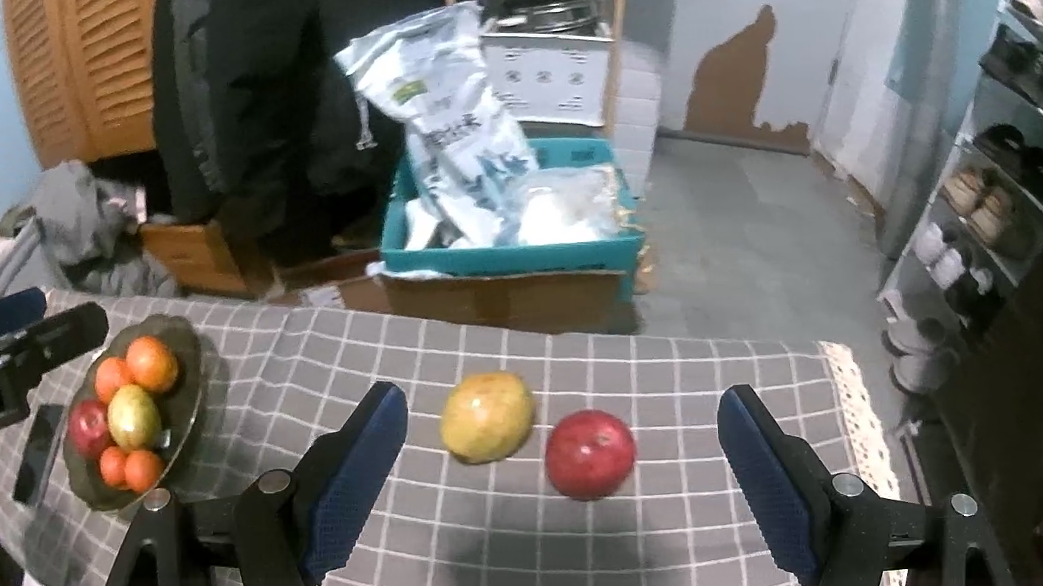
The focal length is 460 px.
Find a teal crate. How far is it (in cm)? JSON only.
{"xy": [510, 255], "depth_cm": 57.9}
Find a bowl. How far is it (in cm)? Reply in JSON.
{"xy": [186, 384], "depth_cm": 35.9}
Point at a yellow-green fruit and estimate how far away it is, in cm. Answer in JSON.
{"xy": [489, 418], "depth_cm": 32.4}
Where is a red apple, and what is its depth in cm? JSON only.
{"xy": [591, 454], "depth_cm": 31.0}
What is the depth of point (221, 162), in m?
0.54
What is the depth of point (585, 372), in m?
0.41
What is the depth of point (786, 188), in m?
1.48
